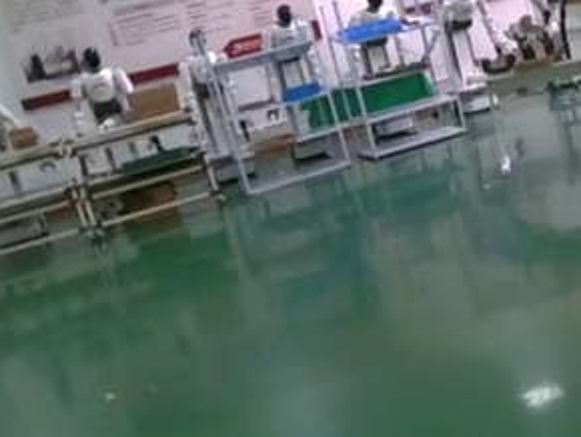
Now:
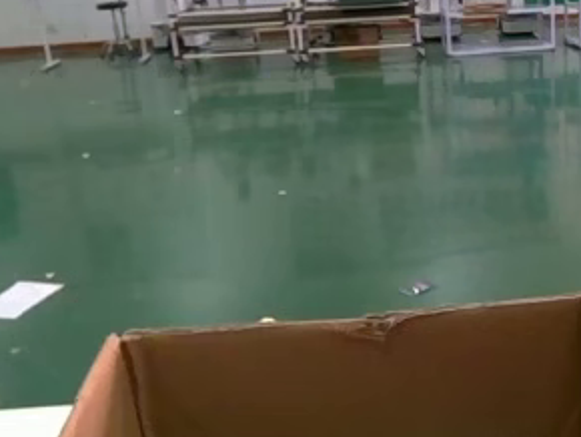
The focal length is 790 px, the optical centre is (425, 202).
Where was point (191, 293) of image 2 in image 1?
out of view
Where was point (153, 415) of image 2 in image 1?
out of view
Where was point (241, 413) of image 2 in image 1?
out of view
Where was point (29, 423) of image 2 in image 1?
out of view
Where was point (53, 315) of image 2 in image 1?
out of view
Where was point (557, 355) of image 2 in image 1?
out of view
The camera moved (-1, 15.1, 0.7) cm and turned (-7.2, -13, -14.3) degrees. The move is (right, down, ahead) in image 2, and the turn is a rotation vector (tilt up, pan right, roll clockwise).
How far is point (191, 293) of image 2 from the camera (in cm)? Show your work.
Match in image 1: out of view, so can't triangulate
Depth: about 245.2 cm
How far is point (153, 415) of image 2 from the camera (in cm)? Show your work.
Match in image 1: out of view, so can't triangulate
Depth: about 39.1 cm
